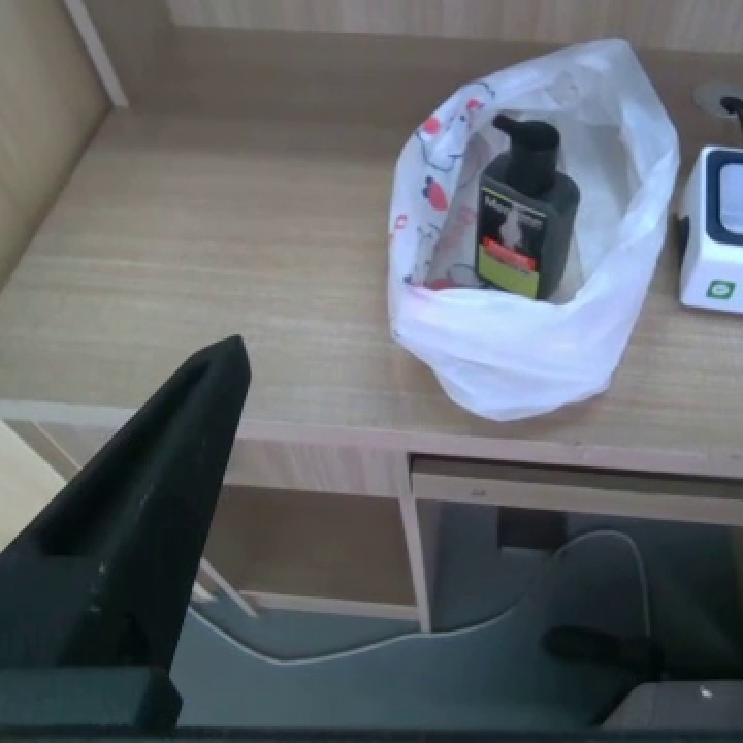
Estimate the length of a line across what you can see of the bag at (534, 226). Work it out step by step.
Actual span ≈ 18.8 cm
Edge pixels: (392, 200), (660, 249)
Apparent span = √((660 - 392)² + (249 - 200)²) = 272 px
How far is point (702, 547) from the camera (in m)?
1.123
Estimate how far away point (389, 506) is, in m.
1.051
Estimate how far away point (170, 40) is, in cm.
70.7
